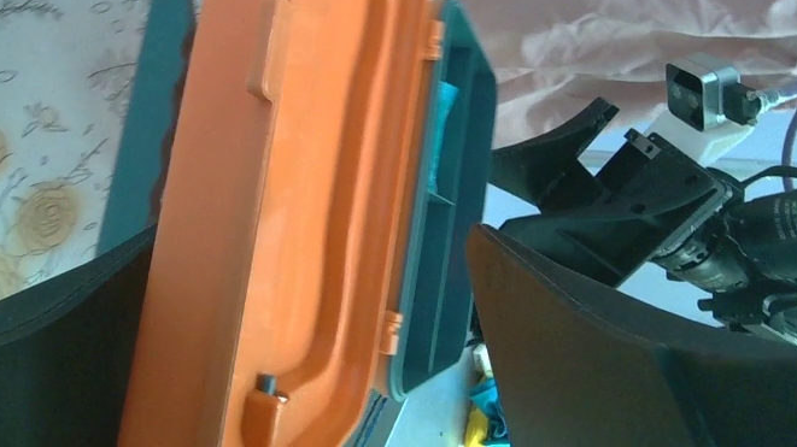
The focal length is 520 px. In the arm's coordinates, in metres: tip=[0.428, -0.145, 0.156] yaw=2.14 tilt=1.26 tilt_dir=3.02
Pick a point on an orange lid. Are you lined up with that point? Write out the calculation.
Orange lid: pixel (283, 227)
Where the gripper would land if it went straight down: (26, 200)
Gap right in the picture ≈ 0.007 m
Gap up in the picture ≈ -0.002 m
Picture right, in the arm's axes = (cos(yaw), sin(yaw)) = (cos(2.14), sin(2.14)) = (-0.539, 0.842)
Picture up, in the arm's axes = (-sin(yaw), cos(yaw)) = (-0.842, -0.539)
Move = gap right × picture right + gap up × picture up = 0.007 × (-0.539, 0.842) + (-0.002) × (-0.842, -0.539) = (-0.002, 0.007) m
Goal = tip + move = (0.428, -0.145) + (-0.002, 0.007) = (0.426, -0.138) m
Length of the move = √((-0.002)² + 0.007²) = 0.007 m
Lined up (within 0.02 m)? 0.007 < 0.02, so yes
